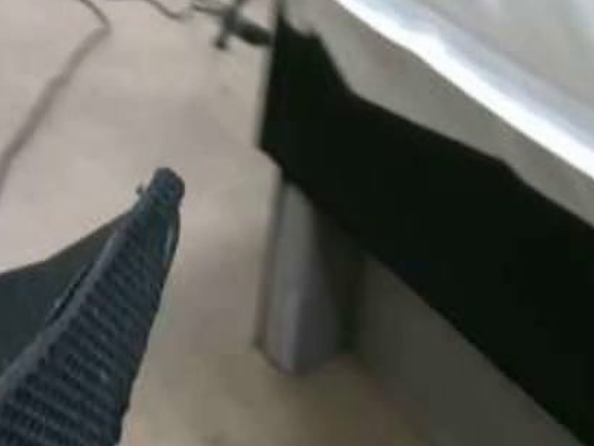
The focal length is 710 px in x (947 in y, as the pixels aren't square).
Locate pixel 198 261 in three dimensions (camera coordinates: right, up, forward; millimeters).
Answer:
(-126, -40, 1003)

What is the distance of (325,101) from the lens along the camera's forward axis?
695 mm

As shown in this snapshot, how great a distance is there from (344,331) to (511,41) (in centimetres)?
49.8

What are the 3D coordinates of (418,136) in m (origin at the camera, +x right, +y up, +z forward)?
(0.103, 0.054, 0.587)

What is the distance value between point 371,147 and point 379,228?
2.17 inches

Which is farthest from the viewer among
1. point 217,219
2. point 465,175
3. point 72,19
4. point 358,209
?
point 72,19

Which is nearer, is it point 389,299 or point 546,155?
point 546,155

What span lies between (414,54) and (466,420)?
373mm

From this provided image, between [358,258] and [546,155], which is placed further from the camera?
[358,258]

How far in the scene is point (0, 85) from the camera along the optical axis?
4.393 ft

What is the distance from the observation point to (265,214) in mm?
1152

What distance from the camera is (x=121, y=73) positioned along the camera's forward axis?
1504mm

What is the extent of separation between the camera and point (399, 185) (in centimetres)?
61.9

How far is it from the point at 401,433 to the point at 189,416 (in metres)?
0.226

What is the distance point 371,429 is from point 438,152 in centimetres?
30.7

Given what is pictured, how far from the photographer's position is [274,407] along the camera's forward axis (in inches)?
31.16

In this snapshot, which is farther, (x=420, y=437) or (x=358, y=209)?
(x=420, y=437)

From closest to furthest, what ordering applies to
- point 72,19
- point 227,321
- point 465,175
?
point 465,175 < point 227,321 < point 72,19

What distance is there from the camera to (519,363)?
1.732 feet

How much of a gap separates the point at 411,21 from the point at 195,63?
1224 mm

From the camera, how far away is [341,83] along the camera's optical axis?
662 millimetres

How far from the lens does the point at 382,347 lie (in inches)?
32.99

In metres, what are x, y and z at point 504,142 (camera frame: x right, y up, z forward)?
(0.143, 0.042, 0.474)
